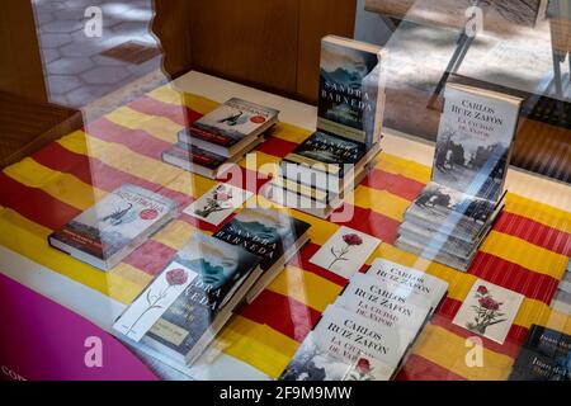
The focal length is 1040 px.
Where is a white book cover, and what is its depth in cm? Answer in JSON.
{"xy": [475, 141], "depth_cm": 174.4}
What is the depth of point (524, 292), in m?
1.665
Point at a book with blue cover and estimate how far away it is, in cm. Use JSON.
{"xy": [190, 298], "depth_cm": 158.5}
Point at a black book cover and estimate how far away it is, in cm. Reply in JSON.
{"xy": [263, 234], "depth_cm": 171.9}
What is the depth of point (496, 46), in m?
1.993
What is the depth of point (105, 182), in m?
1.887
